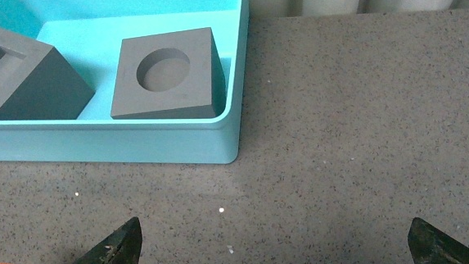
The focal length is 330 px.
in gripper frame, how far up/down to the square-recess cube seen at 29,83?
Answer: Down 3.0 cm
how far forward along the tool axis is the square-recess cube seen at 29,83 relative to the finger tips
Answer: Around 23.2 cm
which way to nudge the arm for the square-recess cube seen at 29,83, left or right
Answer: Left
